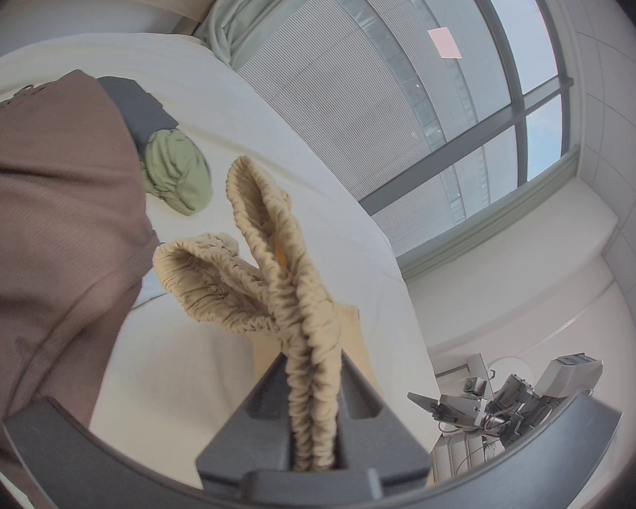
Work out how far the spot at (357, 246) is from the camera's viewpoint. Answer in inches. 29.7 in.
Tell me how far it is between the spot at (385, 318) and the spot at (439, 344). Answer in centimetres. 158.4 cm.
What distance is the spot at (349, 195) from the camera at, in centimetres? 119.2 cm.
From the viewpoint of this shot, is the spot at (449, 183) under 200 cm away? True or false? True.
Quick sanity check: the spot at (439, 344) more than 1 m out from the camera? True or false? True.
